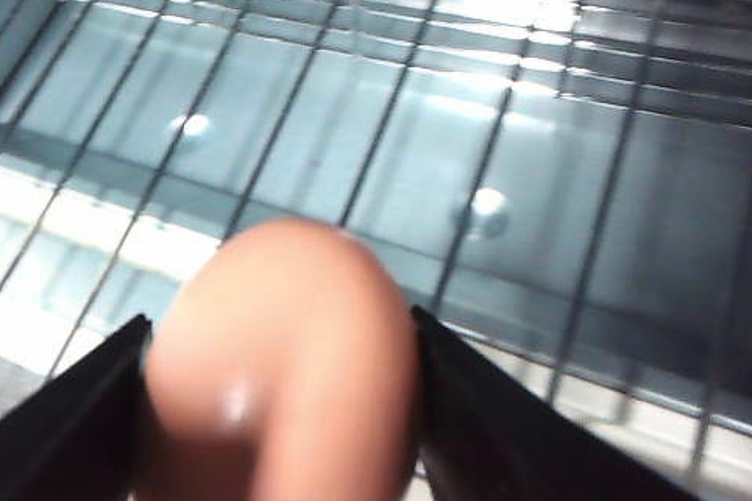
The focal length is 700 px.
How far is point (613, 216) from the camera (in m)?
0.19
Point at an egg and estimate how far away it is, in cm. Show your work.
Position in the image: (283, 373)
Endpoints: (144, 380), (417, 380)
Apparent span = 417 - 144 = 273 px
Actual span ≈ 3.7 cm
Distance = focal length × actual span / apparent span = 700 × 3.7 / 273 = 9.5 cm
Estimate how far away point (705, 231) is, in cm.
18.2
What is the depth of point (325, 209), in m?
0.21
